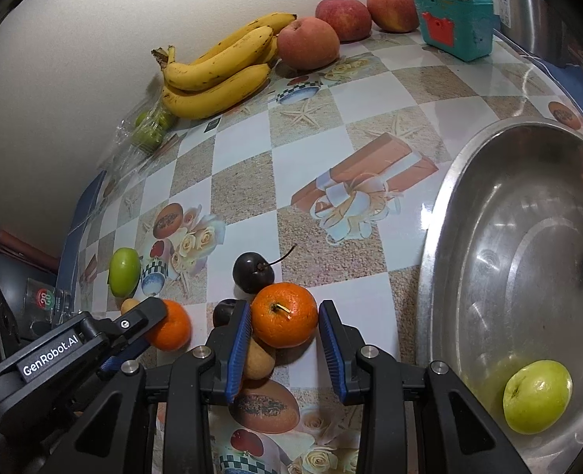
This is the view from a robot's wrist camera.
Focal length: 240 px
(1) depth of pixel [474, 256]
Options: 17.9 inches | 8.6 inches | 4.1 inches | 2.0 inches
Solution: 4.1 inches
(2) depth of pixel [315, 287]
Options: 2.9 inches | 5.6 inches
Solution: 5.6 inches
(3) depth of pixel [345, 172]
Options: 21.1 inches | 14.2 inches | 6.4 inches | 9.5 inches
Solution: 6.4 inches
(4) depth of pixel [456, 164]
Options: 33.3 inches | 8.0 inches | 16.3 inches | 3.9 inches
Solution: 3.9 inches
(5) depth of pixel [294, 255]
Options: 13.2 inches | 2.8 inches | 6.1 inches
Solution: 6.1 inches
